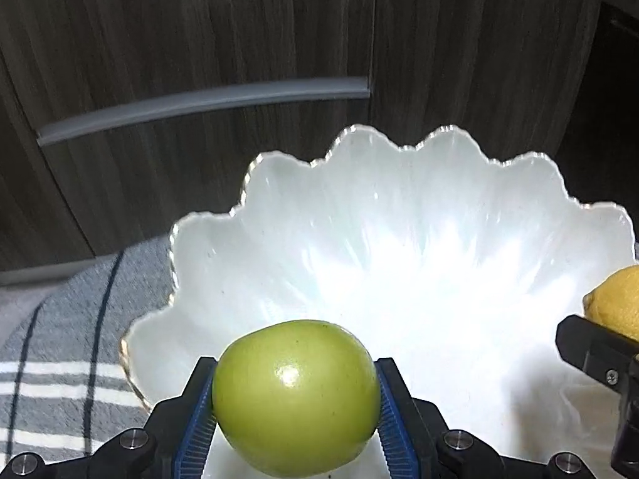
**Does the grey-striped cloth at 54,395 come before or after the image centre in a right-to-left scan? Answer in JSON.**
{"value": "after"}

**For someone behind the camera facing the same way, is the grey-striped cloth at 54,395 on their left-hand side? Answer in JSON.**
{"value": "yes"}

**Would the white scalloped bowl at 451,257 mostly fit inside a crop of the image's left half? Answer in JSON.**
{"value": "no"}

